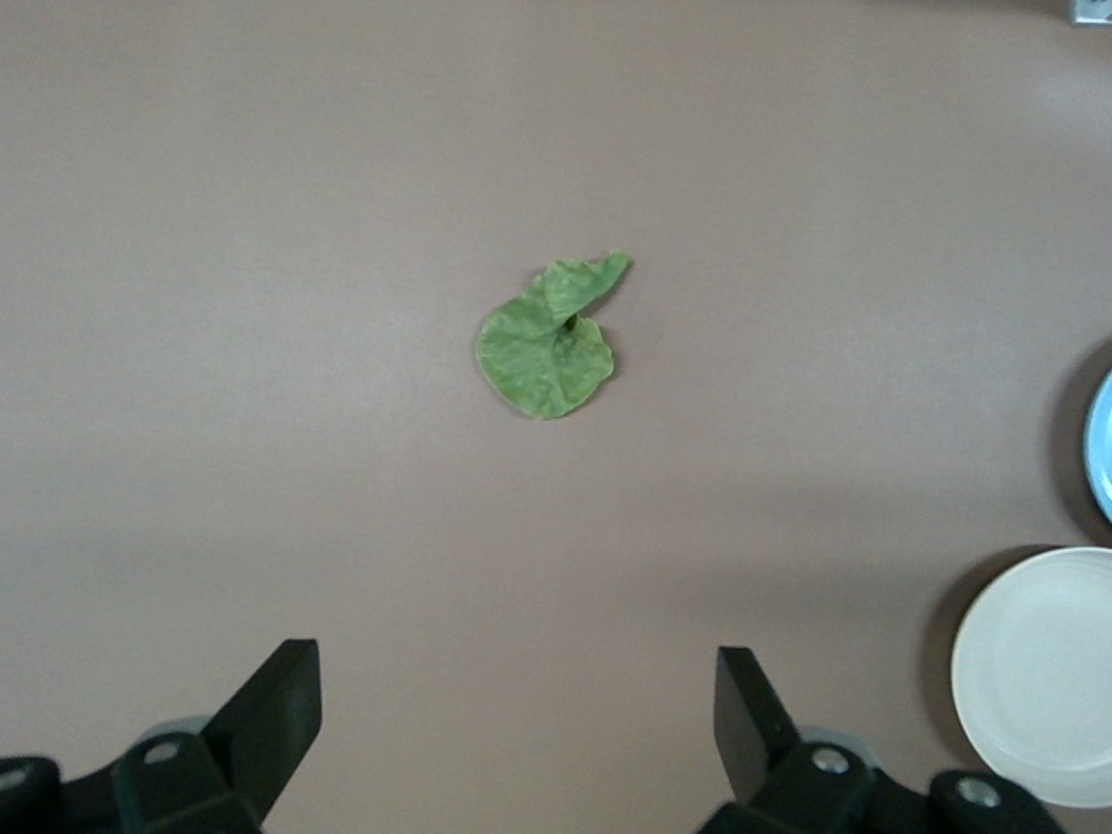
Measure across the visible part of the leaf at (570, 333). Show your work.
Actual span: about 9.3 cm
Edges: (530, 283), (605, 376)
Span in the image = sqrt((605 - 530)^2 + (376 - 283)^2) = 119 px
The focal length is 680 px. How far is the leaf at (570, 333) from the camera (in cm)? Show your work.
Depth = focal length * actual span / span in the image = 680 * 9.3 / 119 = 53.1 cm
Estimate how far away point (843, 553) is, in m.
0.533
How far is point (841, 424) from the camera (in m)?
0.532
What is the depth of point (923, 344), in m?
0.530
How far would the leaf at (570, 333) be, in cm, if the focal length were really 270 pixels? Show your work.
Depth = focal length * actual span / span in the image = 270 * 9.3 / 119 = 21.1 cm
